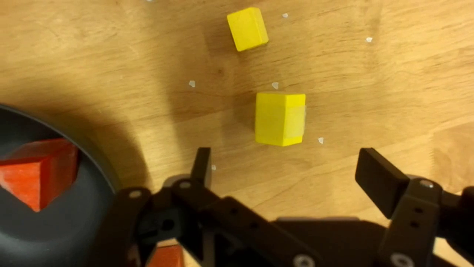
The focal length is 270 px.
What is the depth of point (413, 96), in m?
0.264
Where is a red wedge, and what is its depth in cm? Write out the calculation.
Location: (37, 168)
Edge pixels: (21, 146), (60, 193)
Size in the image = sqrt((60 - 21)^2 + (193 - 146)^2) = 61 px
Real size: about 4.4 cm
Depth = focal length * real size / size in the image = 270 * 4.4 / 61 = 19.5 cm
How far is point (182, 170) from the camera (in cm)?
24.5
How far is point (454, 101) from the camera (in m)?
0.273
